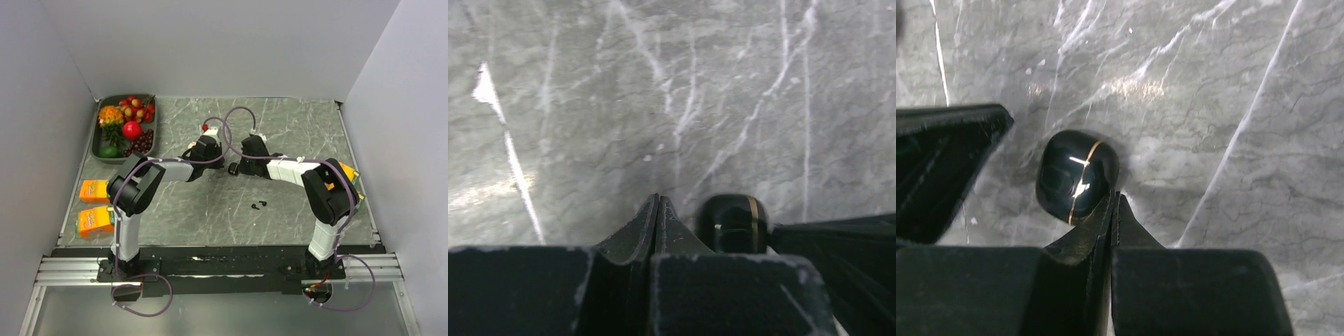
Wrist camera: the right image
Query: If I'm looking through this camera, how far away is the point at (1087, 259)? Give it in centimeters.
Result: Somewhere near 6.0 cm.
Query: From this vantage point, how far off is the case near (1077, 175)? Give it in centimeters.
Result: The case near (1077, 175) sits about 14.3 cm away.
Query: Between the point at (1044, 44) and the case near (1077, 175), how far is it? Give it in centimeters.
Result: I'd say 8.1 cm.
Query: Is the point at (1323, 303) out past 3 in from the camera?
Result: yep
